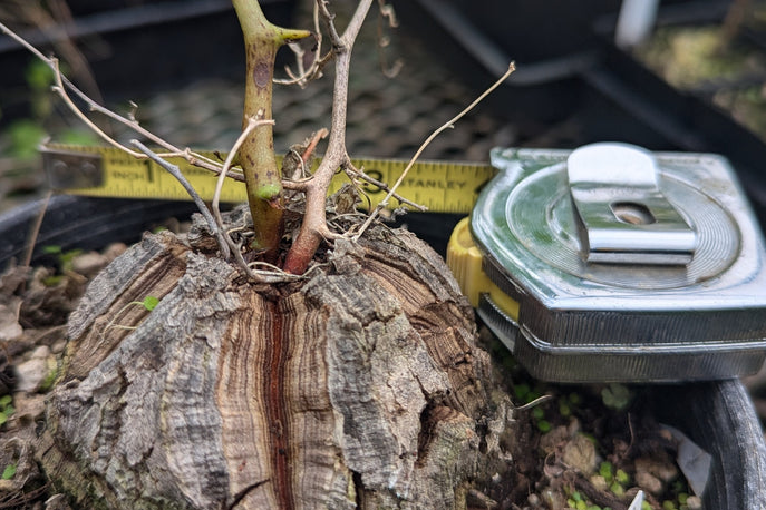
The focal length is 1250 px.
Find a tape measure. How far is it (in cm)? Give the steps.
Location: (162, 185)
Endpoints: (45, 168), (483, 185)
Size in pixels = √((483 - 45)² + (185 - 168)²) = 438 px
Physical size ≈ 11.2 cm
Depth = focal length × physical size / size in pixels = 1250 × 11.2 / 438 = 32.0 cm
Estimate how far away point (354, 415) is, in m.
0.222
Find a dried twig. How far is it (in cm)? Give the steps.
Location: (425, 144)
Endpoints: (354, 237), (512, 61)
Size in pixels = √((512 - 354)² + (237 - 61)²) = 237 px
Physical size ≈ 4.6 cm
Depth = focal length × physical size / size in pixels = 1250 × 4.6 / 237 = 24.3 cm
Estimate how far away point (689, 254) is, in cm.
26.0
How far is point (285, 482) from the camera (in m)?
0.223
